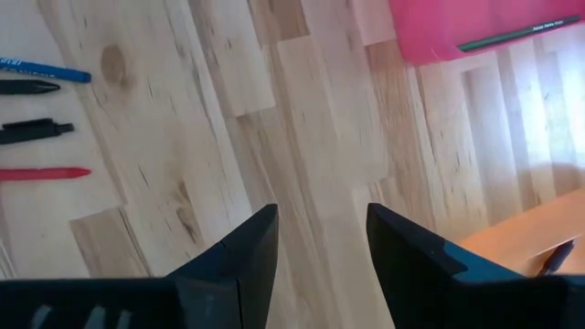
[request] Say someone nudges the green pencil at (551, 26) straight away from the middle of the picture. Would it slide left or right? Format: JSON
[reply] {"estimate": "right"}
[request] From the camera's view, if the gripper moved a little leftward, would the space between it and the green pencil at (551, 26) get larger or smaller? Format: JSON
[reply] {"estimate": "larger"}
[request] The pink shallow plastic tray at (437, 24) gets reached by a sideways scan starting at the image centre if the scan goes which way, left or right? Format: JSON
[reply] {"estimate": "right"}
